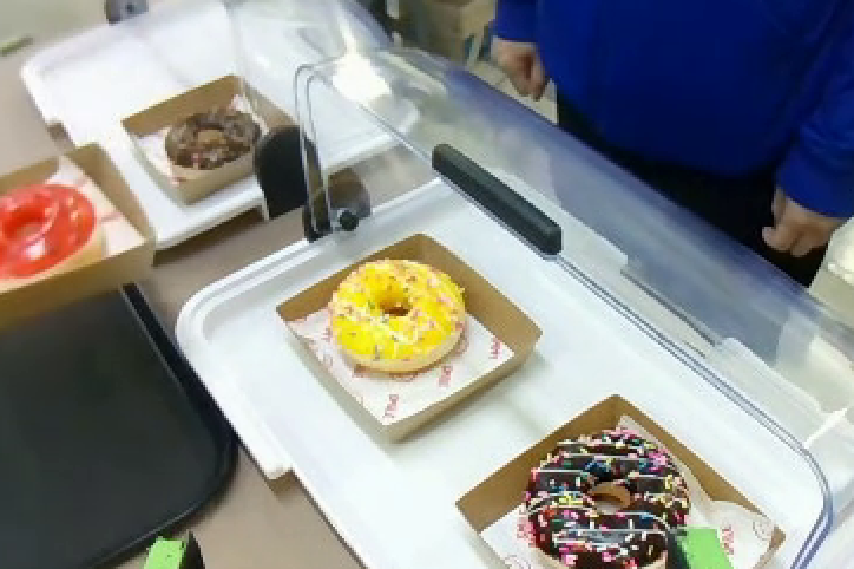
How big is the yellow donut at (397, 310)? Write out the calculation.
True size ≈ 9.2 cm
Edge pixels: (331, 316), (465, 316)
Size in pixels = 465 − 331 = 134 px
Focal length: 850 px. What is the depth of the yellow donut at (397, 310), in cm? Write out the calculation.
Distance = focal length × true size / size in pixels = 850 × 9.2 / 134 = 58.4 cm
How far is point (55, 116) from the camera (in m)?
0.819
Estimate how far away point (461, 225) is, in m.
0.698
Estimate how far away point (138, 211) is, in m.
0.517
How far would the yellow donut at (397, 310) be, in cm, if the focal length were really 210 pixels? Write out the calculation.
Distance = focal length × true size / size in pixels = 210 × 9.2 / 134 = 14.4 cm
